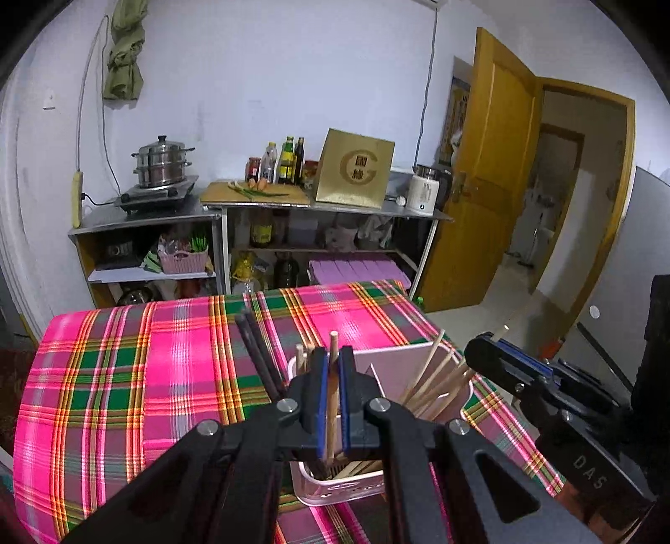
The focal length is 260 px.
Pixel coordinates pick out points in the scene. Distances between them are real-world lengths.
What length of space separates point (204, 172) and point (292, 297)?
43.14 inches

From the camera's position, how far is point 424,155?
145.9 cm

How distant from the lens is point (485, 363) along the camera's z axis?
0.11 meters

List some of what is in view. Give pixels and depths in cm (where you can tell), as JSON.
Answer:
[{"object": "gold box", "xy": [356, 168], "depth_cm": 95.9}, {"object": "pink plastic utensil holder", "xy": [335, 490]}, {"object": "wooden chopstick", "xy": [333, 402]}, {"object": "yellow door", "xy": [482, 168], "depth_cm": 119.0}, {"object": "steamer pot", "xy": [161, 161], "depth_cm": 80.6}, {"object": "kettle", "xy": [425, 191], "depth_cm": 109.7}]

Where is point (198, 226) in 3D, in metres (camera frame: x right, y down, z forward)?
(-0.554, -0.254, 0.955)

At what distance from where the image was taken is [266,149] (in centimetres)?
118.6

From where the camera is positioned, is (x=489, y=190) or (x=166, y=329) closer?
(x=166, y=329)

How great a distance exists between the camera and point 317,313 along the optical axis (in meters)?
0.46

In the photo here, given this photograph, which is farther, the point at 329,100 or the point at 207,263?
the point at 329,100

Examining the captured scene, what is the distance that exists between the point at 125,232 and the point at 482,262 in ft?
7.22

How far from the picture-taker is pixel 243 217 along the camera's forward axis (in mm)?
1235

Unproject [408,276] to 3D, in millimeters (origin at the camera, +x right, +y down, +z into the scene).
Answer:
(457, -62, 1471)

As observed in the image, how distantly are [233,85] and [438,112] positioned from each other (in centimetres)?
125.4

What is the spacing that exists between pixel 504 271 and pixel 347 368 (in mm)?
3488

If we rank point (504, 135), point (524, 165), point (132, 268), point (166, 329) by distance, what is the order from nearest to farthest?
point (166, 329) < point (132, 268) < point (504, 135) < point (524, 165)

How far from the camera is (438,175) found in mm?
1087

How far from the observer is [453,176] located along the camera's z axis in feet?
3.93

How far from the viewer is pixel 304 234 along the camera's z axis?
140.0 centimetres
